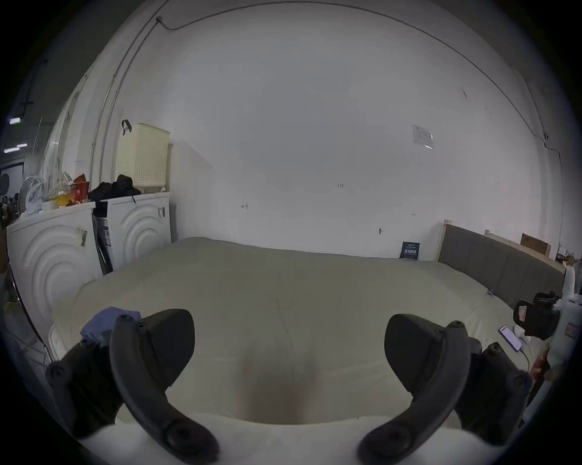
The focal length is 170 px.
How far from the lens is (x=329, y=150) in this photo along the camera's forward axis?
1054 millimetres

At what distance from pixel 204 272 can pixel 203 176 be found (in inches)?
31.62

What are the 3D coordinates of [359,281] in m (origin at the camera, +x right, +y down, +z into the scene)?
(0.320, 0.228, 0.753)

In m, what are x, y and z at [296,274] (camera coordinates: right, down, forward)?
(0.022, 0.193, 0.795)

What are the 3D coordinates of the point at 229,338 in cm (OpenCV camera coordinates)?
(-16.4, 27.8, 38.3)

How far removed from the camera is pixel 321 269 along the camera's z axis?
2.838 feet

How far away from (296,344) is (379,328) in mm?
270

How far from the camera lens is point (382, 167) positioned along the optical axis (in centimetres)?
104.5

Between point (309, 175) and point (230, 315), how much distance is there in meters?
0.949

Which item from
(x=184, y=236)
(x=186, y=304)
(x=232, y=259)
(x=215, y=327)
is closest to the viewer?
(x=215, y=327)

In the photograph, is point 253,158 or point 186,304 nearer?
point 186,304

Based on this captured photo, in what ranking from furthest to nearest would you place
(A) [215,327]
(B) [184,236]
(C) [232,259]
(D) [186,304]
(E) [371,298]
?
1. (B) [184,236]
2. (C) [232,259]
3. (E) [371,298]
4. (D) [186,304]
5. (A) [215,327]

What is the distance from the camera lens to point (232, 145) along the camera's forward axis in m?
1.088

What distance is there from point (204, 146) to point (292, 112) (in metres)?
0.704

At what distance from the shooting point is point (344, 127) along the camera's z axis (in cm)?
100.7

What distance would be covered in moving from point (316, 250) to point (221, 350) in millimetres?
951

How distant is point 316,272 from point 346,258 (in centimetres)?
31.3

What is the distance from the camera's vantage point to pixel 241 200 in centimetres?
116.9

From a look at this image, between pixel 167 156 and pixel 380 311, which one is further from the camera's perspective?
pixel 167 156

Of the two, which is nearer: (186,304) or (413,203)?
(186,304)

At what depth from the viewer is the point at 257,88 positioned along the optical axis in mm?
975

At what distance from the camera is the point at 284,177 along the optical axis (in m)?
1.115

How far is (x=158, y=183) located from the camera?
3.358ft
